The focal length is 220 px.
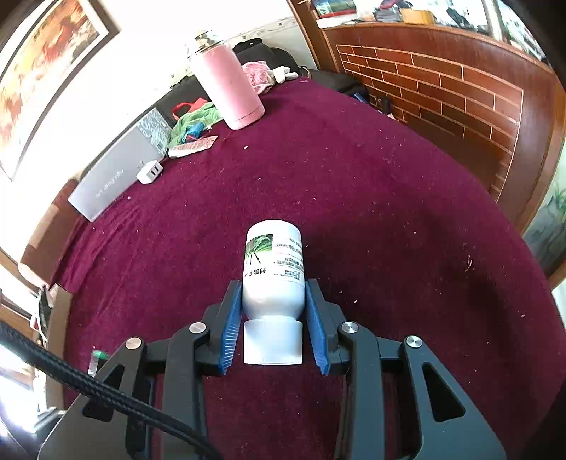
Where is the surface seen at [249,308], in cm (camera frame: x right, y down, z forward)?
(-1.1, 3.7, 10.1)

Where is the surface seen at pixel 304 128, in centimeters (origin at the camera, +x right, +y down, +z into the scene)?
(3.8, -12.2, 23.4)

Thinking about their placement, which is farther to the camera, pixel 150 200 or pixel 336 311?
pixel 150 200

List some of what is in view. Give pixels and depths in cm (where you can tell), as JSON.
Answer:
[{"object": "green label", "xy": [274, 269], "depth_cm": 10.4}, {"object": "brick-pattern wooden wall", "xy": [442, 91]}]

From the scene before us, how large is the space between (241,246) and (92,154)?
1922 millimetres

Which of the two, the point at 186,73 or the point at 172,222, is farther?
the point at 186,73

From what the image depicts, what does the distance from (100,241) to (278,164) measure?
363 millimetres

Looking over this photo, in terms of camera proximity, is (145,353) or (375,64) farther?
(375,64)

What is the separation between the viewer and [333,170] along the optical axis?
0.576ft

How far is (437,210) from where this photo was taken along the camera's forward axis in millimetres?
112

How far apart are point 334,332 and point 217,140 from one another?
330mm

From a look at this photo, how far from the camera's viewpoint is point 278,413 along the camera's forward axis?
8.6cm

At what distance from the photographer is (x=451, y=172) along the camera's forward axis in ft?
0.394

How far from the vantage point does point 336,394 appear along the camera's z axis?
3.27 inches

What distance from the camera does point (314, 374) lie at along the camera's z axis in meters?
0.094

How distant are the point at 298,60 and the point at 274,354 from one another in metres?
1.688

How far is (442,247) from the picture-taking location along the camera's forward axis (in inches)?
3.91

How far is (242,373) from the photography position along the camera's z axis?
0.354 feet
